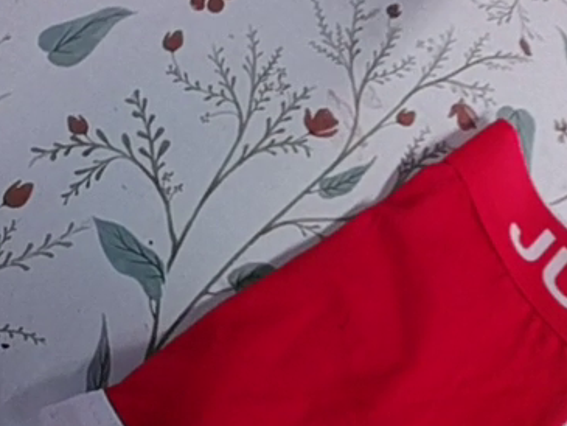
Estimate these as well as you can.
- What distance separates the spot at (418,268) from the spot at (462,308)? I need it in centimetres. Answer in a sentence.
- The 3D distance between the spot at (418,268) and the spot at (462,308) comes to 2.0 centimetres.
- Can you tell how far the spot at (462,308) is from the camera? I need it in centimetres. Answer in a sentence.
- The depth of the spot at (462,308) is 16.1 centimetres.
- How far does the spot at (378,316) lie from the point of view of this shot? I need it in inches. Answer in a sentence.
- The camera sees the spot at (378,316) at a depth of 6.1 inches.
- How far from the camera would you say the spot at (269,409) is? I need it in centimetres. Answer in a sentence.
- Measured from the camera, the spot at (269,409) is 14.2 centimetres away.
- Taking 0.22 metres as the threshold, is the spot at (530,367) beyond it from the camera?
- no
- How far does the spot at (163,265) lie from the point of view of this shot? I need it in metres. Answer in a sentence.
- The camera is separated from the spot at (163,265) by 0.148 metres.
